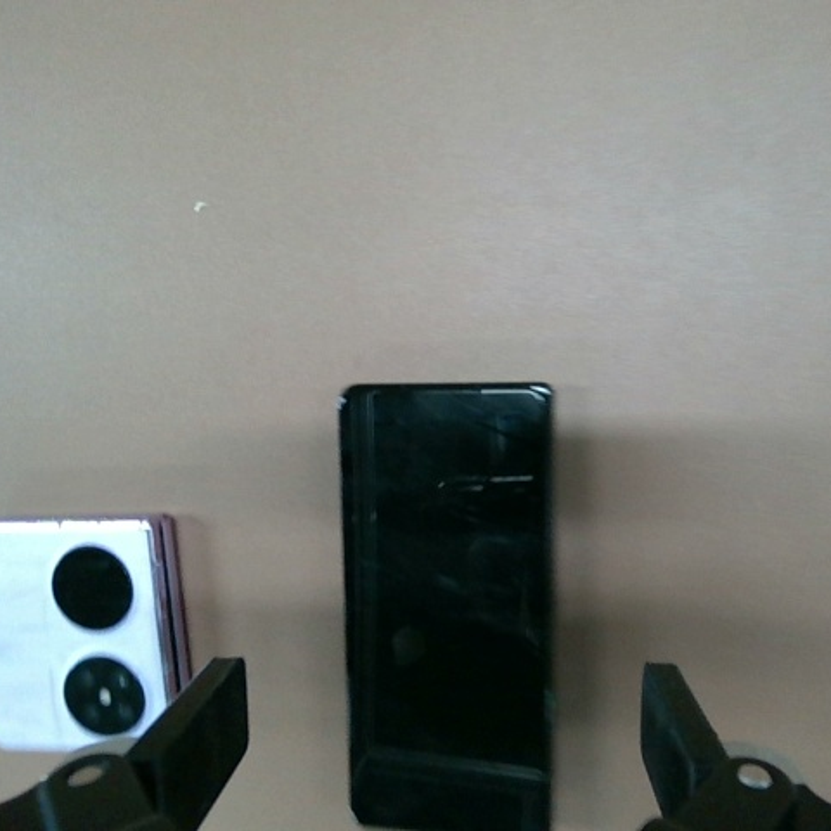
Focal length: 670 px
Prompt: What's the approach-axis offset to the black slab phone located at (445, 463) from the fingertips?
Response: I'd say 0.056 m.

